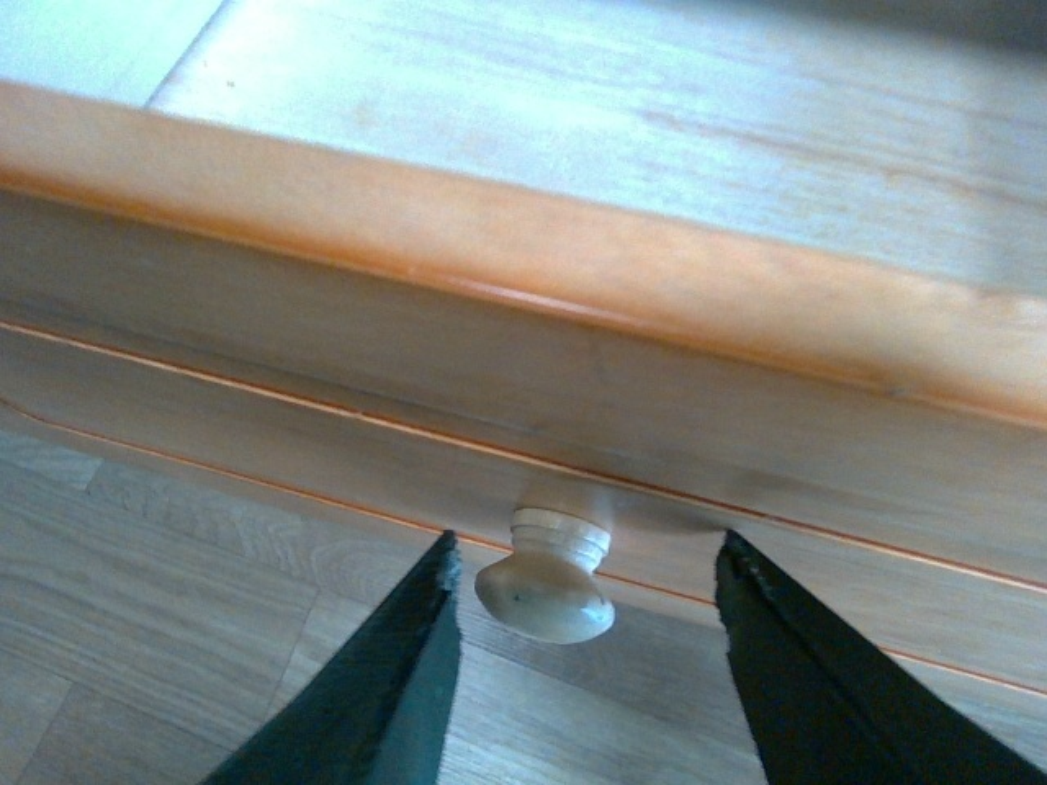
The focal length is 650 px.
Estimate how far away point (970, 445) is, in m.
0.061
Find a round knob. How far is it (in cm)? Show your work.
Position in the image: (543, 592)
Edge pixels: (532, 636), (572, 517)
Size in pixels = √((572 − 532)² + (636 − 517)²) = 126 px
Physical size ≈ 2.2 cm
Depth = focal length × physical size / size in pixels = 650 × 2.2 / 126 = 11.3 cm
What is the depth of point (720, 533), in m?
0.101
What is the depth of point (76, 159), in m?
0.067
